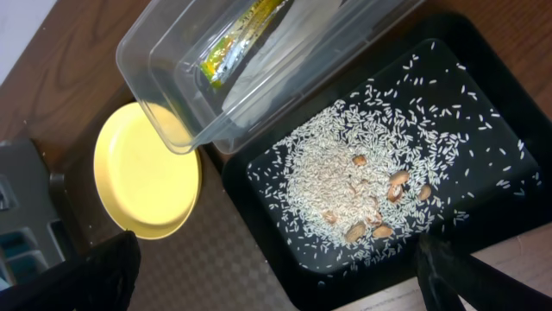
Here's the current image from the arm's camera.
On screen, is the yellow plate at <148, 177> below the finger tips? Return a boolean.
false

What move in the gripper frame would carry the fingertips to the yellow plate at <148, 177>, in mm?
left 179, down 123, forward 273

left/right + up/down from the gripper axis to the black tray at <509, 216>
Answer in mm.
right 207, down 80

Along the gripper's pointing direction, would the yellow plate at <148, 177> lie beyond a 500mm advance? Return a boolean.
false

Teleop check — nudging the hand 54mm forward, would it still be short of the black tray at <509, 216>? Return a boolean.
true

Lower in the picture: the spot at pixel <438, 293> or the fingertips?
the spot at pixel <438, 293>

